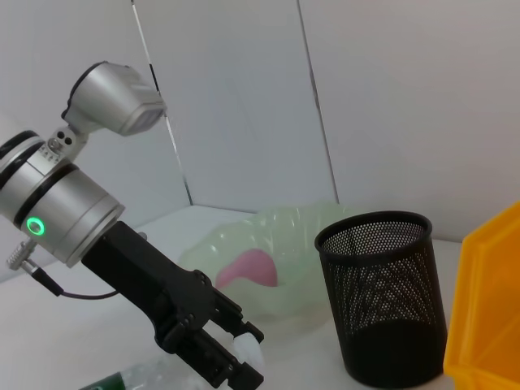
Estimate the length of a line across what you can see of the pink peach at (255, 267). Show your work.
Physical size ≈ 5.5 cm
Endpoints: (222, 269), (275, 267)
Size in pixels = √((275 − 222)² + (269 − 267)²) = 53 px
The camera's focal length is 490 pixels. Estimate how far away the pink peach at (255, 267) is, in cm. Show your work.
Depth = focal length × physical size / size in pixels = 490 × 5.5 / 53 = 50.8 cm
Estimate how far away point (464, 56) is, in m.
0.474
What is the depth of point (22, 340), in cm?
57.3
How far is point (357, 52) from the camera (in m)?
0.565
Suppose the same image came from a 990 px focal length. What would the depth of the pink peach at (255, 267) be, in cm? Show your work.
Depth = focal length × physical size / size in pixels = 990 × 5.5 / 53 = 102.7 cm
